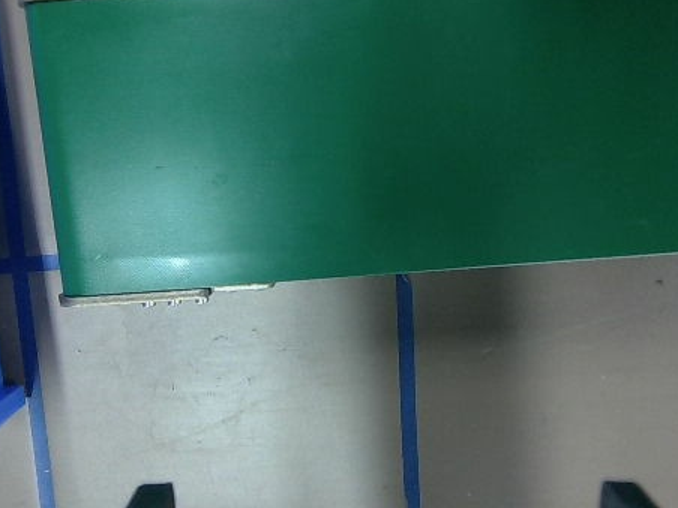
In camera coordinates, point x=102, y=17 has a depth of 34 cm.
The depth at point x=228, y=345 is 44 cm.
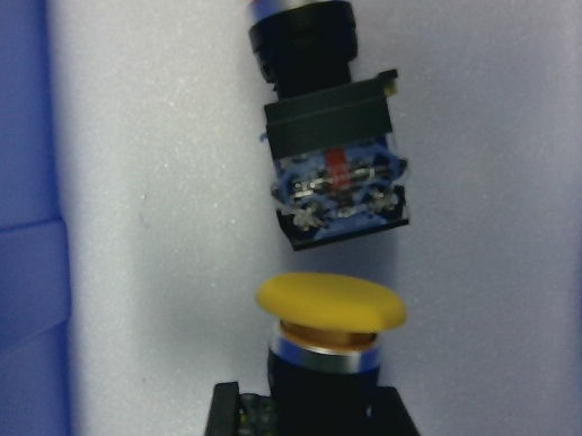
In camera coordinates, point x=363, y=193 has a depth of 14 cm.
The depth at point x=165, y=133 is 17 cm.
